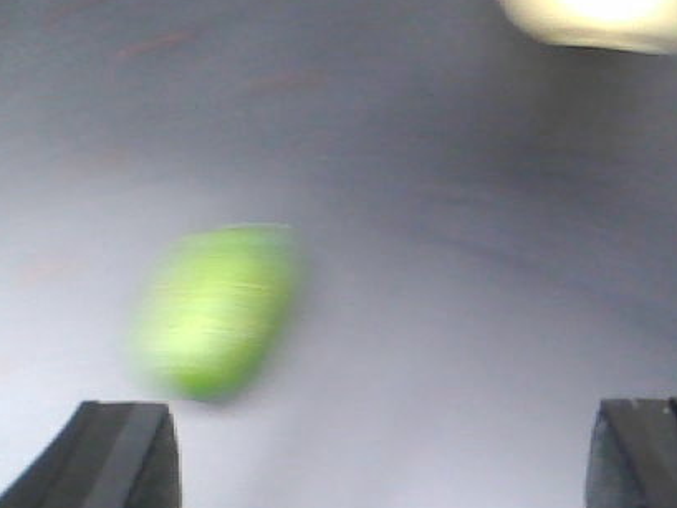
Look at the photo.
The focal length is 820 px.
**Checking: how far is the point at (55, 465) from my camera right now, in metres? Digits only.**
0.097

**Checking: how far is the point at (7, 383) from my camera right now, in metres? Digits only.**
0.372

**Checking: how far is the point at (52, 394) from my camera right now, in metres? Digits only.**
0.371

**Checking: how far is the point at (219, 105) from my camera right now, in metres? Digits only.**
0.423

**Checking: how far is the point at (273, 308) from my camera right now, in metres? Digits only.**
0.384

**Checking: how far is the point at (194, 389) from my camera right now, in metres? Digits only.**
0.342

